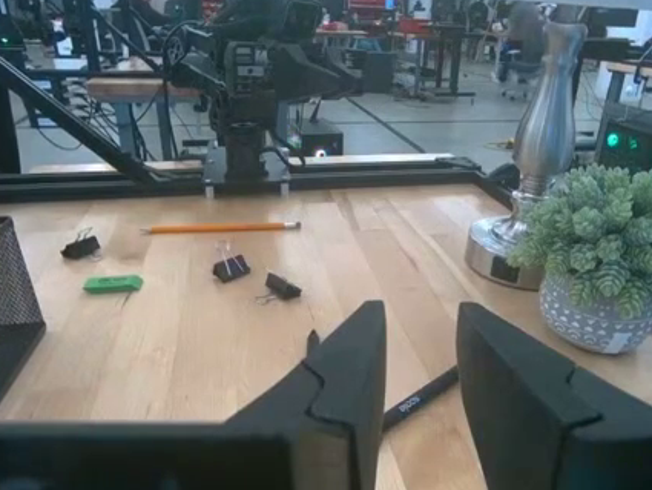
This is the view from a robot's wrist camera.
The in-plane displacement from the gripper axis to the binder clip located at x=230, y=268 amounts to 15.7 cm left and 13.8 cm down.
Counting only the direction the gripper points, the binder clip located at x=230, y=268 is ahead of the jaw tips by 37.9 cm.
